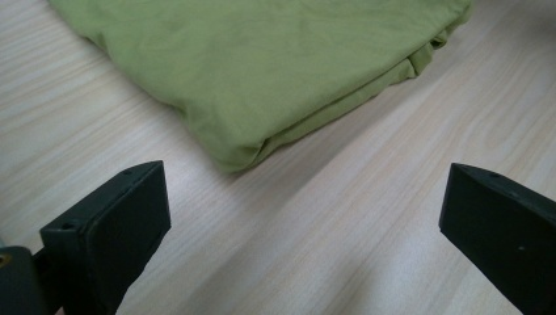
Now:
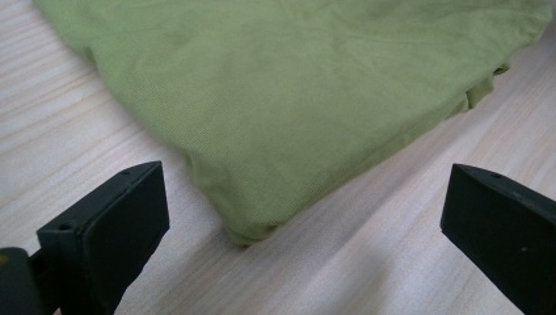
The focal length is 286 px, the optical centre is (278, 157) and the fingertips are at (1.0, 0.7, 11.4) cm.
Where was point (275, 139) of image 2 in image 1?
[250, 88]
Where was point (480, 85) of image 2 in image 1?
[420, 53]
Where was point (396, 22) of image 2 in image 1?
[351, 8]
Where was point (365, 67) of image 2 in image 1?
[323, 40]
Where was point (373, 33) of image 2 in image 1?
[332, 16]
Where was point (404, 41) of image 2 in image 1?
[357, 21]
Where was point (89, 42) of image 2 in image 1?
[101, 29]
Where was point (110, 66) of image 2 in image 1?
[119, 47]
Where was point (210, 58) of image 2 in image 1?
[200, 38]
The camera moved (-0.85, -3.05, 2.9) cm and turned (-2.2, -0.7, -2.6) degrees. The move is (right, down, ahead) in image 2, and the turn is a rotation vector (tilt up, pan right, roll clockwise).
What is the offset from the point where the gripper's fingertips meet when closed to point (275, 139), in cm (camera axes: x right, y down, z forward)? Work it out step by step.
Match in image 1: (250, 88)
Lens distortion: small
Without the rotation = (250, 88) rotated by (2.2, 0.7, 2.6) degrees = (257, 75)
Disparity in y = 75 - 139 = -64 px
Pixels from centre = 75 - 157 = -82 px
Depth = (focal length × move down - pixels from centre × move ahead) / disparity = (286 × (-3.05) - (-82) × 2.9) / (-64) = (-872.3 - (-237.8)) / (-64) = -634.5 / (-64) = 9.9 cm
Right of the camera = (x - centre x) × depth / focal length = (275 - 278) × 9.9 / 286 = -0.1 cm
Down from the camera = (y - centre y) × depth / focal length = (139 - 157) × 9.9 / 286 = -0.6 cm
From the fingertips = (right, down, depth) - fingertips = (-0.1, -0.6, 9.9) - (1.0, 0.7, 11.4) = (-1.1, -1.3, -1.5) cm
If I closed now, would that point be between the fingertips? maybe
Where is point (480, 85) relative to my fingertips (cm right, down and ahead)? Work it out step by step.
Match in image 1: (420, 53)
Lens distortion: small
Without the rotation = (420, 53) rotated by (2.2, 0.7, 2.6) degrees = (431, 46)
Disparity in x = 431 - 480 = -49 px
Pixels from centre = 431 - 278 = 153 px
Depth = (focal length × move right - pixels from centre × move ahead) / disparity = (286 × (-0.85) - 153 × 2.9) / (-49) = (-243.1 - 443.7) / (-49) = -686.8 / (-49) = 14.0 cm
Right of the camera = (x - centre x) × depth / focal length = (480 - 278) × 14.0 / 286 = 9.9 cm
Down from the camera = (y - centre y) × depth / focal length = (85 - 157) × 14.0 / 286 = -3.5 cm
From the fingertips = (right, down, depth) - fingertips = (9.9, -3.5, 14.0) - (1.0, 0.7, 11.4) = (8.9, -4.2, 2.6) cm
If I closed now, would that point be between the fingertips? no
